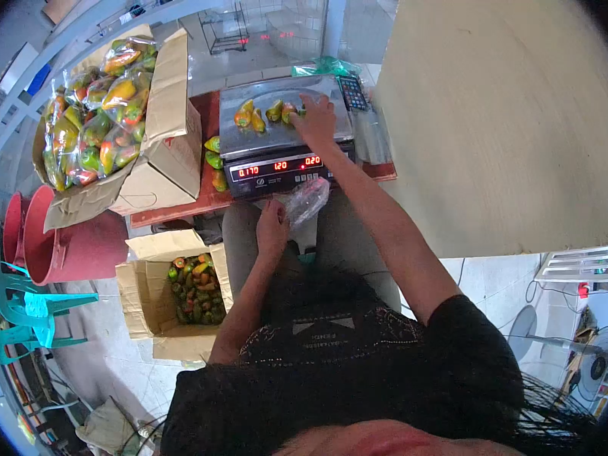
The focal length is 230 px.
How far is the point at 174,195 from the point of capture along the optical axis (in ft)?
1.852

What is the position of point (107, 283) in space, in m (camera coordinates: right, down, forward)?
(-1.162, 0.339, 0.997)

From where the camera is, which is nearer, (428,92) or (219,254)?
(428,92)

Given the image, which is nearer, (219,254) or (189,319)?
(219,254)

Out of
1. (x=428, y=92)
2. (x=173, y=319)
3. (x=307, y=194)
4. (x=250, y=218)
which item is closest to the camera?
(x=428, y=92)

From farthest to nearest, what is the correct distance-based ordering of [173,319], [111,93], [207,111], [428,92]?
[173,319] > [207,111] > [428,92] > [111,93]

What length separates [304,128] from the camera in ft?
1.462

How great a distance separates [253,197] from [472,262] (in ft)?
3.797

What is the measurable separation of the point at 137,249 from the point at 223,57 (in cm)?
348.4

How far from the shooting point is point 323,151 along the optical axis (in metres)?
0.433

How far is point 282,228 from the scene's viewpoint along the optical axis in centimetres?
52.0

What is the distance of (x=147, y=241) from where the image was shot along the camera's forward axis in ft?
2.165

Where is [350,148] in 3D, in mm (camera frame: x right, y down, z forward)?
(120, -205, 571)

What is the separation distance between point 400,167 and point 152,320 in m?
0.981

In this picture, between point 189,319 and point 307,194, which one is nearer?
point 307,194

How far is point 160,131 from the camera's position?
1.045ft

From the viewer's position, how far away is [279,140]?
21.52 inches

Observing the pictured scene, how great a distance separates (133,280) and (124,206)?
11.93 inches

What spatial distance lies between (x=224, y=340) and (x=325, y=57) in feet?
2.747

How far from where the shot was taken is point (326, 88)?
0.568 meters

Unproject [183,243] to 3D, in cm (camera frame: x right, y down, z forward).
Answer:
(-37.5, 5.1, 65.9)

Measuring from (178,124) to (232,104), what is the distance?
27.6 cm

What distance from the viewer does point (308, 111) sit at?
450 millimetres
